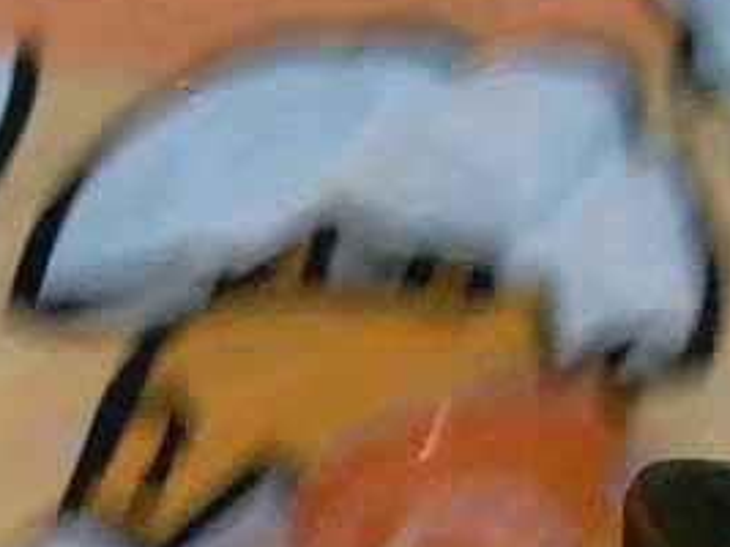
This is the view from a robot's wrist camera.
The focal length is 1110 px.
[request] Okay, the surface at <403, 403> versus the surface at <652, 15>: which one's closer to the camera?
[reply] the surface at <403, 403>
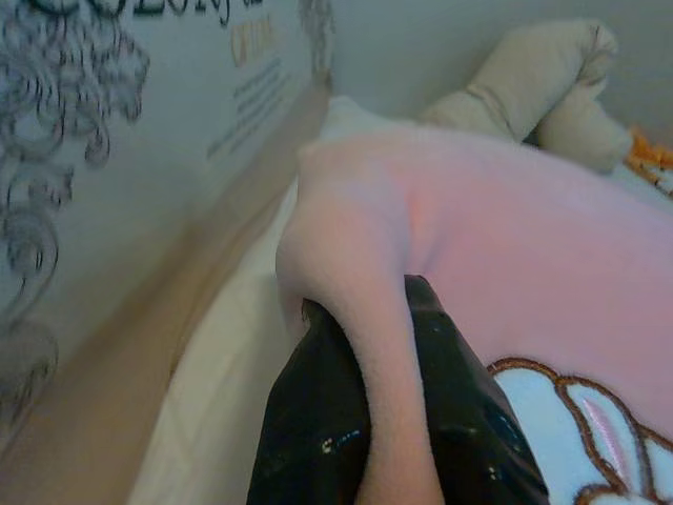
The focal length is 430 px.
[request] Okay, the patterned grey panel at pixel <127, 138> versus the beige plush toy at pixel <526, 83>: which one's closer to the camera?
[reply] the patterned grey panel
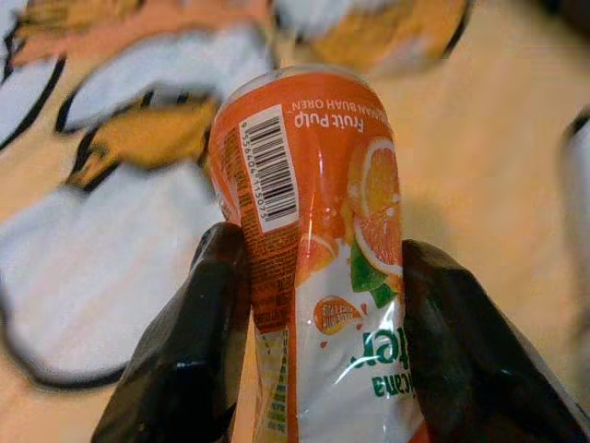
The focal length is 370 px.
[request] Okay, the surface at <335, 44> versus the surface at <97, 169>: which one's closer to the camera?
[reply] the surface at <97, 169>
